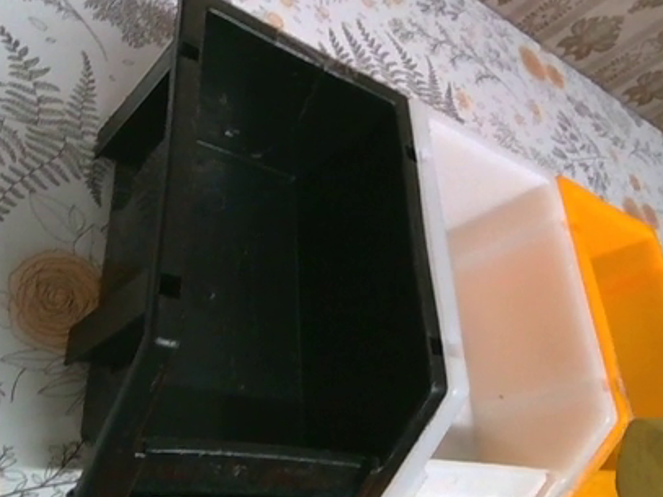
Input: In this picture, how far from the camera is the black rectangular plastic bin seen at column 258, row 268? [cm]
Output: 30.2 cm
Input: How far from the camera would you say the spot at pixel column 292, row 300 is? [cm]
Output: 30.7 cm
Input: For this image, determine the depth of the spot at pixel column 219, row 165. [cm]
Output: 31.0 cm
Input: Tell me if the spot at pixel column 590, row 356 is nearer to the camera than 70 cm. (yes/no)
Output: Yes
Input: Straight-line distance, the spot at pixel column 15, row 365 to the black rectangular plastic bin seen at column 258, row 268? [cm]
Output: 11.8 cm
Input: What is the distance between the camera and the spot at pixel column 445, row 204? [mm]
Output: 376 mm
